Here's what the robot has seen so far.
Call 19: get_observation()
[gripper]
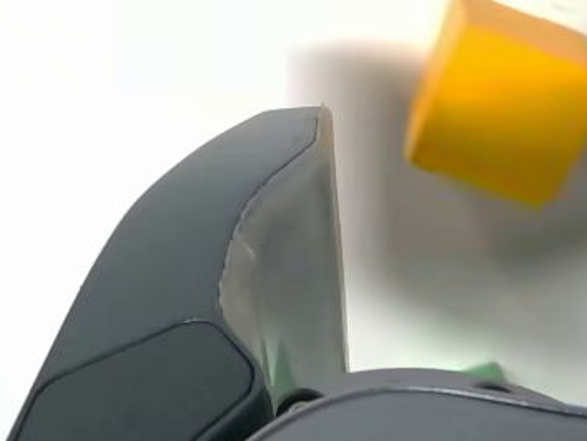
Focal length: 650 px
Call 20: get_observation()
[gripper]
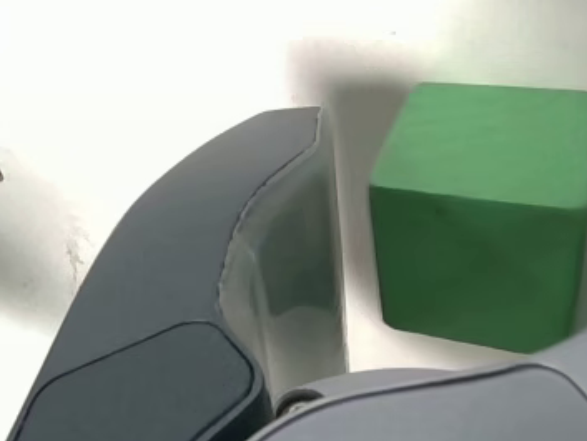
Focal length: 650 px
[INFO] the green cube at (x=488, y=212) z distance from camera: 4.3 inches
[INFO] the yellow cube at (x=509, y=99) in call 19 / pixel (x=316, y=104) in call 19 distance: 2.7 inches
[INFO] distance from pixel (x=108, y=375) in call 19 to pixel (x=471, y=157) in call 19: 4.6 inches
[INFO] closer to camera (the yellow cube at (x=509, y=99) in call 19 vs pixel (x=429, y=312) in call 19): the yellow cube at (x=509, y=99) in call 19
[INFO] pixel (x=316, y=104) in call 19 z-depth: 8.1 inches
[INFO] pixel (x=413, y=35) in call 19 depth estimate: 7.5 inches
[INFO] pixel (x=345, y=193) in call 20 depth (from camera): 7.1 inches
